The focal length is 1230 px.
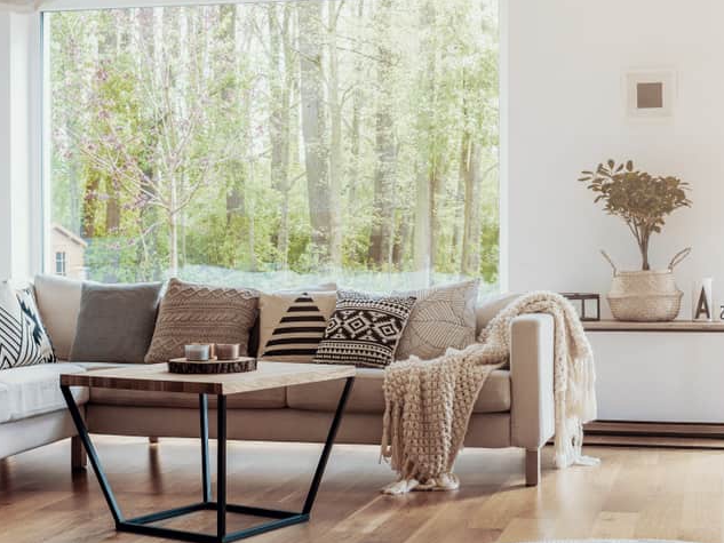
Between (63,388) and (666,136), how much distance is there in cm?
330

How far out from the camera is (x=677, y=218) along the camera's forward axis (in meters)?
5.99

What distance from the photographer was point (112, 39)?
22.4ft

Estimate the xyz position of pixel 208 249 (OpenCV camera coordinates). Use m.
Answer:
(-0.82, -0.12, 6.67)

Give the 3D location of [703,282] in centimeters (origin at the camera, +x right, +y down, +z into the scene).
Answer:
(162, 5, 581)

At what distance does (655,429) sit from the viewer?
583 cm

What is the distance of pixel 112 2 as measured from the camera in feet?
22.2

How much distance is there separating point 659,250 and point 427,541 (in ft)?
8.88

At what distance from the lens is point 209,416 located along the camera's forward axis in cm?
508

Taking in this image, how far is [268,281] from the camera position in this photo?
658 centimetres

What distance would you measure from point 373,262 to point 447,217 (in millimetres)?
459

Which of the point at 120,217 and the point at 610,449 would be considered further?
the point at 120,217

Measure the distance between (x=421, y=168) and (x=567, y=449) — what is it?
190 centimetres

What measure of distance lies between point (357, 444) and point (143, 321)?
1.25 metres

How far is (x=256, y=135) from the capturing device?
6628 mm

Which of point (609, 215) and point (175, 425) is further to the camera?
point (609, 215)

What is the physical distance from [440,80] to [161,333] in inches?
80.2

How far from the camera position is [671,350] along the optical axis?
592cm

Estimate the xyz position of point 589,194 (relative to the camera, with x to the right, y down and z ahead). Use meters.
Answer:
(1.13, -0.38, 6.08)

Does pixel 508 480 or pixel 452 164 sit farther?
pixel 452 164

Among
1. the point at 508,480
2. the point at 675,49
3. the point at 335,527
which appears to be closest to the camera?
the point at 335,527

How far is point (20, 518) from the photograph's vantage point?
4.22 meters

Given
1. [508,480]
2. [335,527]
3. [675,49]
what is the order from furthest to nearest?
[675,49] → [508,480] → [335,527]
